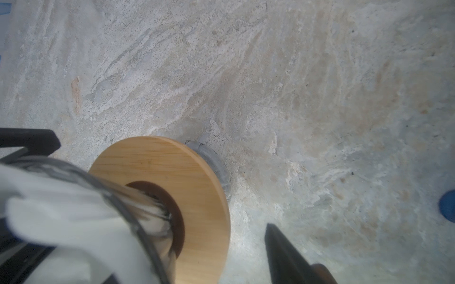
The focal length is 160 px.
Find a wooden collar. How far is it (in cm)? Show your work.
Pixel: (160, 160)
Edge pixels: (126, 138), (224, 266)
Size in the image = √((224 − 126)² + (266 − 138)²) = 161 px
Physical size ≈ 10.4 cm
Depth = focal length × physical size ÷ size in the image = 160 × 10.4 ÷ 161 = 10.3 cm
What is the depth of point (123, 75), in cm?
23.9
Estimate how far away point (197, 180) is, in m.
0.10
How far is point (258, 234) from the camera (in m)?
0.20
